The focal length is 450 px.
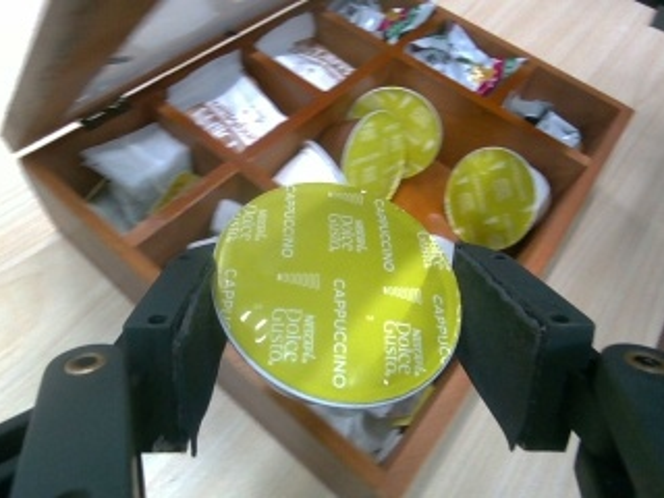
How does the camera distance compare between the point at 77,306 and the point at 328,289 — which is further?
the point at 77,306

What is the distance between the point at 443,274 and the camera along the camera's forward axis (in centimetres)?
8.9

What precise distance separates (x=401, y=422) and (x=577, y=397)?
0.111m

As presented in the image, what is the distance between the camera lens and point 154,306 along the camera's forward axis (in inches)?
2.70

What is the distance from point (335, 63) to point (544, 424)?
24.7 cm

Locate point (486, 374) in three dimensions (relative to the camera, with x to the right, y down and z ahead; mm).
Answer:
(27, 22, 82)

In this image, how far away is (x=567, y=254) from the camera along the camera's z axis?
275 millimetres

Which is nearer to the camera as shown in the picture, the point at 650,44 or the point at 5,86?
the point at 5,86

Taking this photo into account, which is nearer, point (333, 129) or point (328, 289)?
point (328, 289)

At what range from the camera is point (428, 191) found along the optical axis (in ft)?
0.904

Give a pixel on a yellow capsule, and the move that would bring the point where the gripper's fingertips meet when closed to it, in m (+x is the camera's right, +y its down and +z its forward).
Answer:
[337,285], offset (0.001, -0.001, -0.030)

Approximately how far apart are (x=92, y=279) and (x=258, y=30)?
0.528ft

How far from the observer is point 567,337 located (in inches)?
2.53

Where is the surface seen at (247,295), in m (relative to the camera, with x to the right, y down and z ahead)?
(-0.015, 0.008, 0.080)

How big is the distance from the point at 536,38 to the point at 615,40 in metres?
0.082

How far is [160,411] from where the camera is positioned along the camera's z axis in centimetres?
6.5

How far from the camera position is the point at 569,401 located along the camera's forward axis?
0.067 metres

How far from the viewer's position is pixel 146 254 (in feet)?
0.560
